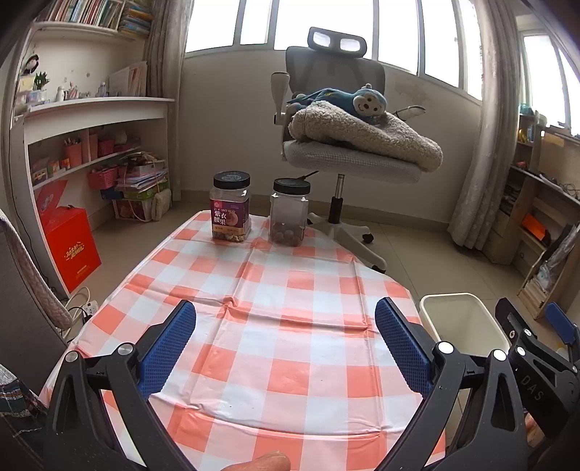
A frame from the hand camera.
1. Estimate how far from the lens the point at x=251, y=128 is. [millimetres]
1233mm
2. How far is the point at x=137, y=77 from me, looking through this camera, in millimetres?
893mm
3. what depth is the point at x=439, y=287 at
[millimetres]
870mm
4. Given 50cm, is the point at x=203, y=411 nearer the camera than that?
yes
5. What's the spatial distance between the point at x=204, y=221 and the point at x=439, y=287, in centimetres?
105.5cm
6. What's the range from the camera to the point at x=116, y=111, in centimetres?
68.2cm
